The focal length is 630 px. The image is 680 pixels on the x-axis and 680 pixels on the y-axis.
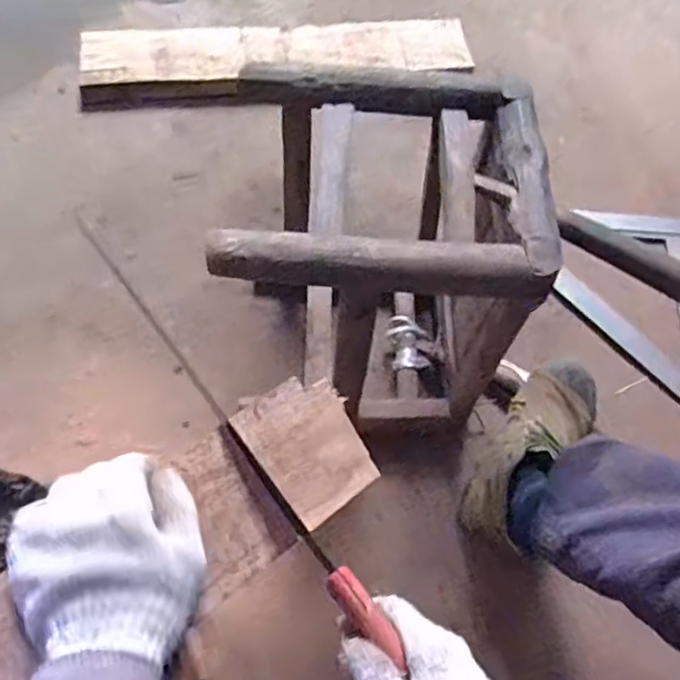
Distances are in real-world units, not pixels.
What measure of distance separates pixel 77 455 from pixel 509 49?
1.01 meters

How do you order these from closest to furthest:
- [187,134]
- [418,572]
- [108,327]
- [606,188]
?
[418,572] < [108,327] < [187,134] < [606,188]

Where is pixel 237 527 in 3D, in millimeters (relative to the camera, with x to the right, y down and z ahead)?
(-76, 139, 467)

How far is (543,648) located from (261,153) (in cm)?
86.0

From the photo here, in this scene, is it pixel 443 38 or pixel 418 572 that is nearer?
pixel 418 572

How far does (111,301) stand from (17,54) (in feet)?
2.20

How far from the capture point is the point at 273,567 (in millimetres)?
765

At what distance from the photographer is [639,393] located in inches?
35.04

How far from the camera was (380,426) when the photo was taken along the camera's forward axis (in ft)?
2.70

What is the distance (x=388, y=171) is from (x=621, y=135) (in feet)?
1.45

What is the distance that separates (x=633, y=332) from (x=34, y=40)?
1243 mm

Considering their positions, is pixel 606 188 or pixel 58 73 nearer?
pixel 58 73

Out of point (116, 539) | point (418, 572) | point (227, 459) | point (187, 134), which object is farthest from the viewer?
point (187, 134)

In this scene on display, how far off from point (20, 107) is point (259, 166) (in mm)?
418

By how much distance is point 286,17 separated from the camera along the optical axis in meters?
1.21

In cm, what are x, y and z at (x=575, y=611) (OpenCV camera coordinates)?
(29.8, 34.3, 79.2)

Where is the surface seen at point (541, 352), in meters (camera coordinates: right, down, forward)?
(0.287, 0.018, 0.890)

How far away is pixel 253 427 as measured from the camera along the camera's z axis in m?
0.49

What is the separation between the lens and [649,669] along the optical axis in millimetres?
752

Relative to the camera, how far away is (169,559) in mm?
405

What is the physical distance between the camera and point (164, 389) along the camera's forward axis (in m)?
0.87

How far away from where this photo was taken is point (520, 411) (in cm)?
79.6

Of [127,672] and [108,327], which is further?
[108,327]
